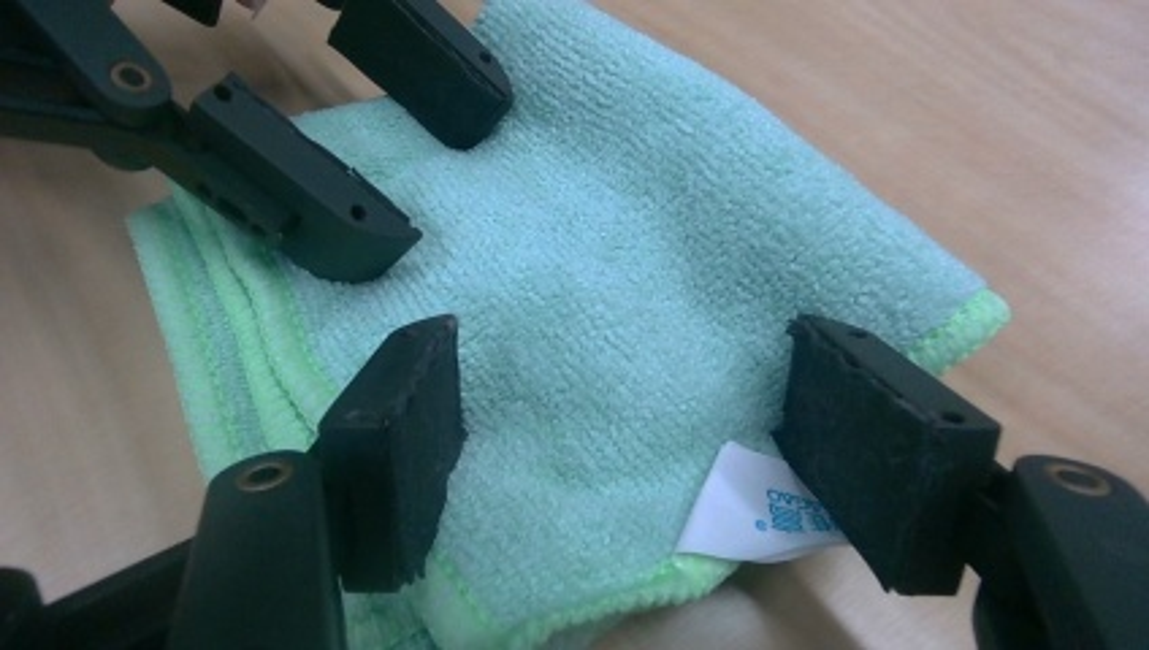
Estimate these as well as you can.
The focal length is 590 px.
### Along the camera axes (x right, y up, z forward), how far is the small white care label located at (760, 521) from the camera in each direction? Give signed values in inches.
(1.0, -1.1, 3.2)

